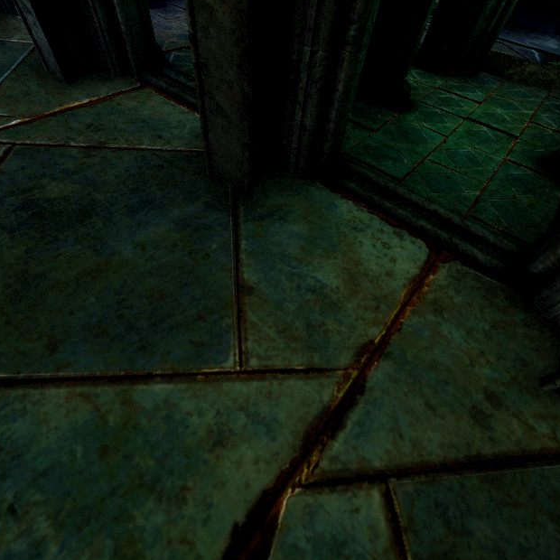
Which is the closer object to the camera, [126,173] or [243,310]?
[243,310]

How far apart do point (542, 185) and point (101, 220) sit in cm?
501

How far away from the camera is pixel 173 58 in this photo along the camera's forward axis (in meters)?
5.03

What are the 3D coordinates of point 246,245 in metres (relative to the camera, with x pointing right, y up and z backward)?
(-0.28, 0.29, -2.40)

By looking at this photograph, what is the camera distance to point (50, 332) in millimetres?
1826

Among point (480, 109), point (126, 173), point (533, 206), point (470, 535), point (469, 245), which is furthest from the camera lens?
point (480, 109)

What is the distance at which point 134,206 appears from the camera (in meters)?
2.56

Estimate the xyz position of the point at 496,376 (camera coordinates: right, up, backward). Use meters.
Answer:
(1.43, -0.64, -1.91)

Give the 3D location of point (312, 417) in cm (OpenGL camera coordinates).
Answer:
(19, -80, -167)

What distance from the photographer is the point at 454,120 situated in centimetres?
457

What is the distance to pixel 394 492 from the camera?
1.49 m

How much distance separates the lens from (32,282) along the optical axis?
203 centimetres

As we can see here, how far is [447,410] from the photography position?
1.75 m

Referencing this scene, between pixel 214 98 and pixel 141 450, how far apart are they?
245 centimetres

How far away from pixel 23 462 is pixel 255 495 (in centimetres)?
116

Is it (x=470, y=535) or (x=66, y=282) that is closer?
(x=470, y=535)

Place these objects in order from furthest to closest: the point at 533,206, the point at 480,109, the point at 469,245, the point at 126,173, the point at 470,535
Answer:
the point at 480,109 > the point at 533,206 > the point at 126,173 > the point at 469,245 > the point at 470,535

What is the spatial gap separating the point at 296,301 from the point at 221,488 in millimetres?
1189

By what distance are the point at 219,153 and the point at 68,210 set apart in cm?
138

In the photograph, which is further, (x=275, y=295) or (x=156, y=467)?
(x=275, y=295)

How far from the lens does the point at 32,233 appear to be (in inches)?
89.8

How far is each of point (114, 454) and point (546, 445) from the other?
2420mm

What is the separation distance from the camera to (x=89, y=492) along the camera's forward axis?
54.5 inches
